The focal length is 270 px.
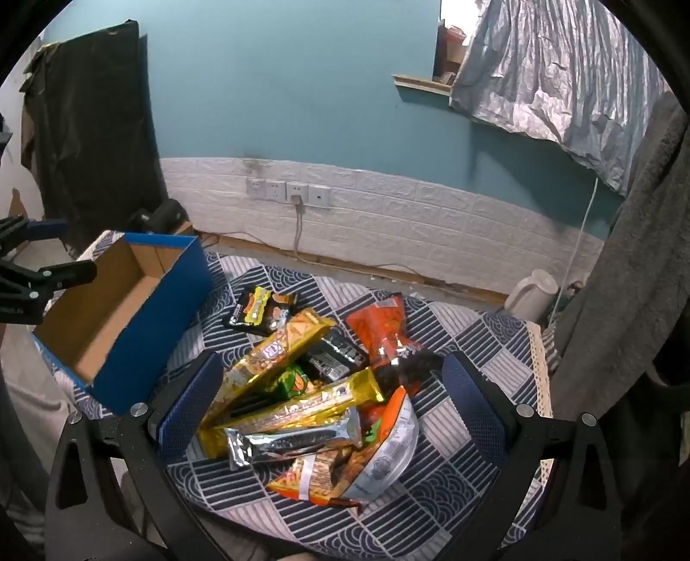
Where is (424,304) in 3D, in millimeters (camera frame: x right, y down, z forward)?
(157, 45, 444)

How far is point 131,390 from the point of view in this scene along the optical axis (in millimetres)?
254

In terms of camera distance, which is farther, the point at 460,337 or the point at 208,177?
the point at 208,177

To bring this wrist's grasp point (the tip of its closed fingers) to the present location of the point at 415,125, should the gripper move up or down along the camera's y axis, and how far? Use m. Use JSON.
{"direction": "up", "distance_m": 0.484}

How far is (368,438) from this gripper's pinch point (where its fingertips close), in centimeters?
19.4

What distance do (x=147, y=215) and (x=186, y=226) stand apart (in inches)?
8.08

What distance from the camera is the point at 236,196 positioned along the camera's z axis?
0.999 meters

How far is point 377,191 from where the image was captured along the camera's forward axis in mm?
838

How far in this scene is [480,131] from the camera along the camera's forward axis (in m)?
0.603

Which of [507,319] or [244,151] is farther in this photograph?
[244,151]

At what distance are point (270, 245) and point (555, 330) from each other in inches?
41.54

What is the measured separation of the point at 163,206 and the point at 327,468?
1.227 m

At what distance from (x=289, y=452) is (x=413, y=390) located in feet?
0.621

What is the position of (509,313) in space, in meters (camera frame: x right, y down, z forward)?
(0.627, 0.123, 0.798)

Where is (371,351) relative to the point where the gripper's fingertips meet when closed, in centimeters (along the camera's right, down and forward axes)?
(4.8, 5.9, 21.1)

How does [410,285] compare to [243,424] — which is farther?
[410,285]

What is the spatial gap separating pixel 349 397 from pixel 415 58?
0.800 meters

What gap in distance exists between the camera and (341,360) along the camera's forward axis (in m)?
0.343

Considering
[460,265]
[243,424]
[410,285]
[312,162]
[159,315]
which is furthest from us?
[410,285]

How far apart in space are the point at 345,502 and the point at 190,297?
0.376 metres

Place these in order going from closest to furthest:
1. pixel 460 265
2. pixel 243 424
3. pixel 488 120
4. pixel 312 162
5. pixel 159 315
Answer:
pixel 243 424 → pixel 159 315 → pixel 488 120 → pixel 312 162 → pixel 460 265

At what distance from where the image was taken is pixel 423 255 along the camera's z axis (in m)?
0.948

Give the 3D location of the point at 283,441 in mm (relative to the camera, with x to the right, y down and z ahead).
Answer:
(-51, 163, 228)

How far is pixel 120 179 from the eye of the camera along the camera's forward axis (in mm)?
792

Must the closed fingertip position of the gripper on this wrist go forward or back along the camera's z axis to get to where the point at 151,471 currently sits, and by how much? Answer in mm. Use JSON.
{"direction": "back", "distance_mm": 88}

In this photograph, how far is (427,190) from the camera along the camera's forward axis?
0.781 m

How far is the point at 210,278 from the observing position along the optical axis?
1.511 ft
